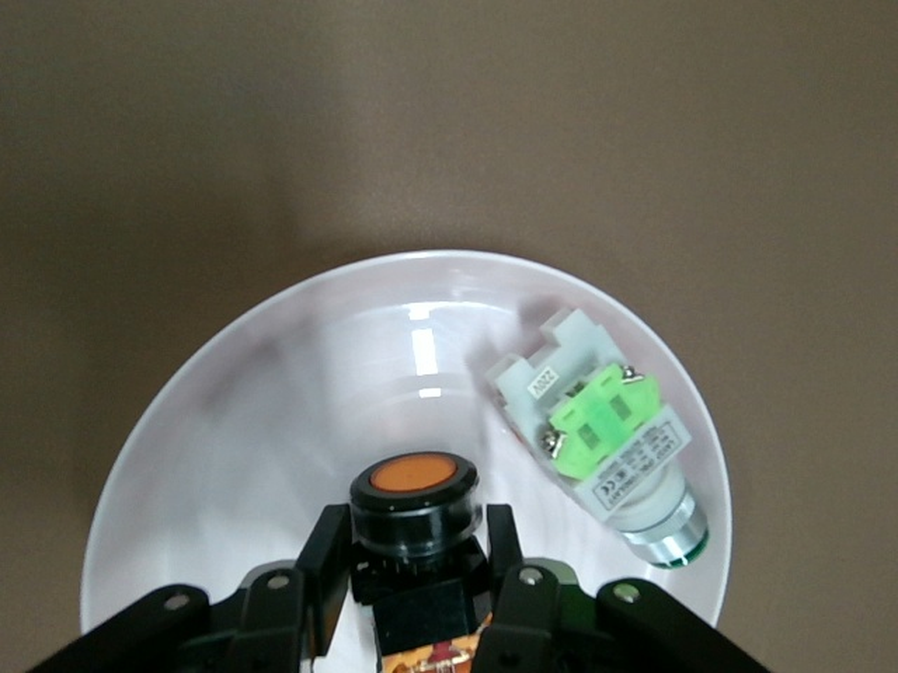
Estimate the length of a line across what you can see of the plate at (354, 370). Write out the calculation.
Physical span ≈ 16.5 cm
Edges: (126, 442), (716, 435)
Span in the image = √((716 - 126)² + (442 - 435)²) = 590 px
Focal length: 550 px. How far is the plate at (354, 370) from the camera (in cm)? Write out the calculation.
Distance from the camera = focal length · physical span / span in the image = 550 · 16.5 / 590 = 15.4 cm
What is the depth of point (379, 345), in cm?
15.5
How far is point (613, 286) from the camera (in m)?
0.177
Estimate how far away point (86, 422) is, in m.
0.143
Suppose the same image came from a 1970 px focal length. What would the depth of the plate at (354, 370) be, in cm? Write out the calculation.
Distance from the camera = focal length · physical span / span in the image = 1970 · 16.5 / 590 = 55.1 cm
